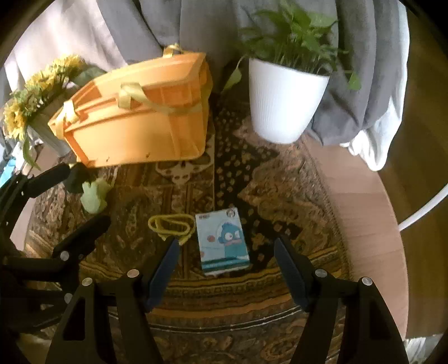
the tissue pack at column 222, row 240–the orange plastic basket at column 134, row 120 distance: 21.0 centimeters
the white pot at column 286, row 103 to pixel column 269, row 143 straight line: 9.4 centimeters
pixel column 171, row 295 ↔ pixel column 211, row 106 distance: 38.5 centimeters
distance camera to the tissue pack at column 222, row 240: 18.7 centimeters
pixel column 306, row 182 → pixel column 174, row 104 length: 23.3 centimeters
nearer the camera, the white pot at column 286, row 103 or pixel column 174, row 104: Pixel column 174, row 104
